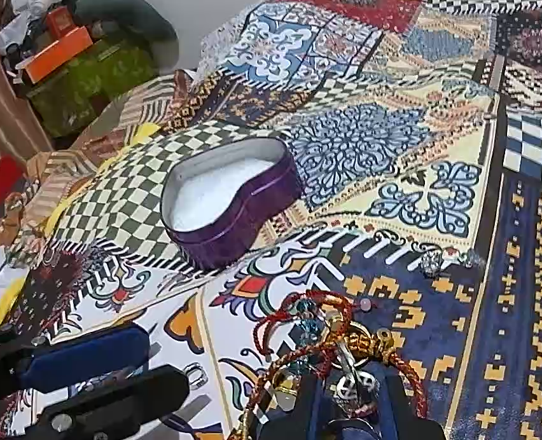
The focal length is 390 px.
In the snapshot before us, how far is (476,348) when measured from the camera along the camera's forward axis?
0.384ft

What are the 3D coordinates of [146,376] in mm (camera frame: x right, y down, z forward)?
(-43, 49, 118)

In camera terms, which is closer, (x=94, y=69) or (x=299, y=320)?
(x=299, y=320)

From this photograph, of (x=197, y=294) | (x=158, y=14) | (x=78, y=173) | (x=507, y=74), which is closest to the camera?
(x=197, y=294)

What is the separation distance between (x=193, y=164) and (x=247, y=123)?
0.14 metres

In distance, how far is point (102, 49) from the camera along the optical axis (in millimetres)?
1409

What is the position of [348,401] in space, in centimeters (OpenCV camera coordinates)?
(2.5, 6.0, 11.9)

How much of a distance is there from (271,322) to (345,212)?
0.231ft

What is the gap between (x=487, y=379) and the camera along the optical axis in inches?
4.18

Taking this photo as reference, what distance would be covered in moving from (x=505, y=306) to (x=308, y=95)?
0.40 metres

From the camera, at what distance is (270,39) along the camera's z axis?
0.55 meters

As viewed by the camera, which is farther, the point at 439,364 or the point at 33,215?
the point at 33,215

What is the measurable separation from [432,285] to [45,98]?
1.78 metres

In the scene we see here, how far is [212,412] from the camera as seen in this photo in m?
0.13

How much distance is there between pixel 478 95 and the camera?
0.27 m

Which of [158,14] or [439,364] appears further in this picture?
[158,14]

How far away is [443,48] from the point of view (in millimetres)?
530

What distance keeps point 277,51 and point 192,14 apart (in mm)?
1206

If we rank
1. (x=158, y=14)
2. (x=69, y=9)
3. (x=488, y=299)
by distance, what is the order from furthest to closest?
1. (x=158, y=14)
2. (x=69, y=9)
3. (x=488, y=299)

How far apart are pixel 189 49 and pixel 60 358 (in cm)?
173.6

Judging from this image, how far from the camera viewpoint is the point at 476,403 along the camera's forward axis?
0.10m

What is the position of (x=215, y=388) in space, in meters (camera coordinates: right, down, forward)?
(-0.023, 0.063, 0.140)

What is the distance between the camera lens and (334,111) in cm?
33.0
